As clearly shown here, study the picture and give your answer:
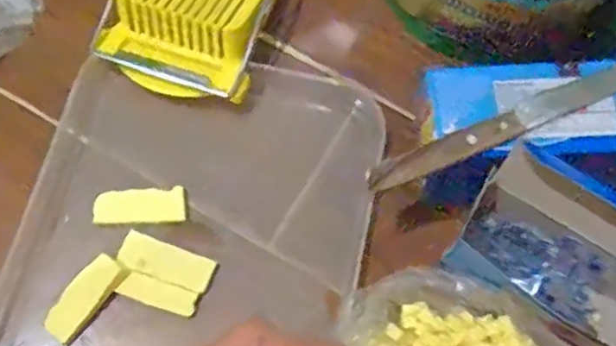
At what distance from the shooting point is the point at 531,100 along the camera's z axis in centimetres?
43.8

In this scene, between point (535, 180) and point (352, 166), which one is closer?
point (535, 180)

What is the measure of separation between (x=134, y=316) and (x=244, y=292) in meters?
0.080

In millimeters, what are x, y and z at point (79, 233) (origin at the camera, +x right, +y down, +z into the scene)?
(-169, 45, 488)

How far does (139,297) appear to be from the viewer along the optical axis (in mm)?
472

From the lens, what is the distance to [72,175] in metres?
0.499

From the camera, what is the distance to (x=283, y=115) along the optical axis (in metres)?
0.528

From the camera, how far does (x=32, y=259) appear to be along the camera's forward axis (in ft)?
1.535

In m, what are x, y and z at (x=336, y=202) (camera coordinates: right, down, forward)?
(0.022, 0.022, 0.502)

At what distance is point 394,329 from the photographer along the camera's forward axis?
43.5 centimetres

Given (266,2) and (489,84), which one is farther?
(266,2)

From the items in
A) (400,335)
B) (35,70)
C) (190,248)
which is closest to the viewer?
(400,335)

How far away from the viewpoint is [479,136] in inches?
16.53

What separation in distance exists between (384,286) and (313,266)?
2.46 inches

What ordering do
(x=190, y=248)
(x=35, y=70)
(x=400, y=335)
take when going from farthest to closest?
(x=35, y=70) > (x=190, y=248) > (x=400, y=335)

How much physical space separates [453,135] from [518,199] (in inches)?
2.81

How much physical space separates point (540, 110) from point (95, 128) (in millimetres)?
326

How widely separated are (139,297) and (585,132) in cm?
32.5

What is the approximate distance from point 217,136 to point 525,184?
0.237 metres

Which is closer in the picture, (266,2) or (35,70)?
(266,2)

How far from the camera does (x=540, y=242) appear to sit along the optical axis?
44.8cm

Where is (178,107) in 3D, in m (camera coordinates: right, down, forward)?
(-0.103, -0.052, 0.527)

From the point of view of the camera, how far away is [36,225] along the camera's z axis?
1.562ft
